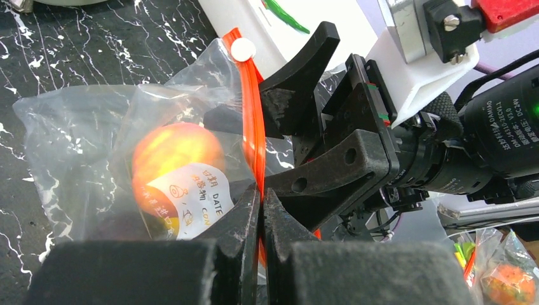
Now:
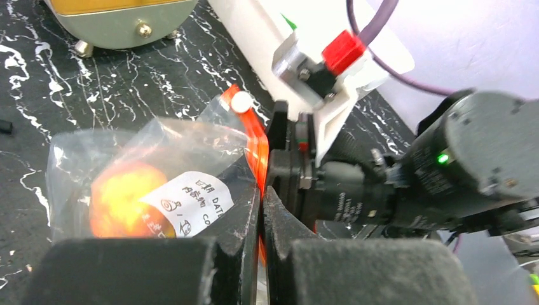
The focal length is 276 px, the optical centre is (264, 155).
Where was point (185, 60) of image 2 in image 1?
[146, 24]
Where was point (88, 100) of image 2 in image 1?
[30, 65]
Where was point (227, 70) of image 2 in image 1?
[192, 39]
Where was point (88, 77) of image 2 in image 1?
[28, 37]
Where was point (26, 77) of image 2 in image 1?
out of view
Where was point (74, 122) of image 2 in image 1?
[14, 90]
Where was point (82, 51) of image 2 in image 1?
[19, 4]
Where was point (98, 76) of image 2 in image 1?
[42, 37]
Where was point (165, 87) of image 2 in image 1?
[123, 54]
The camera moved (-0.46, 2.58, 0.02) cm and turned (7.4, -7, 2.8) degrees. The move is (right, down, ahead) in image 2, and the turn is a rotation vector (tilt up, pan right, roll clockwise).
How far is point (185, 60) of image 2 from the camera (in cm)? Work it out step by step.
Match in image 1: (146, 24)
Lens distortion: small
Without the rotation = (146, 24) rotated by (-7.4, 7, -2.8) degrees = (184, 74)
Disparity in y = 74 − 60 = 14 px
Pixels from centre = 74 − 155 = -81 px
Depth = (focal length × move down − pixels from centre × move ahead) / disparity = (276 × 2.58 − (-81) × 0.02) / 14 = (712.08 − (-1.62)) / 14 = 713.7 / 14 = 51.0 cm
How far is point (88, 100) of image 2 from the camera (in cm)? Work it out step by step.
Match in image 1: (30, 65)
Lens distortion: small
Without the rotation = (30, 65) rotated by (-7.4, 7, -2.8) degrees = (85, 118)
Disparity in y = 118 − 100 = 18 px
Pixels from centre = 118 − 155 = -37 px
Depth = (focal length × move down − pixels from centre × move ahead) / disparity = (276 × 2.58 − (-37) × 0.02) / 18 = (712.08 − (-0.74)) / 18 = 712.82 / 18 = 39.6 cm
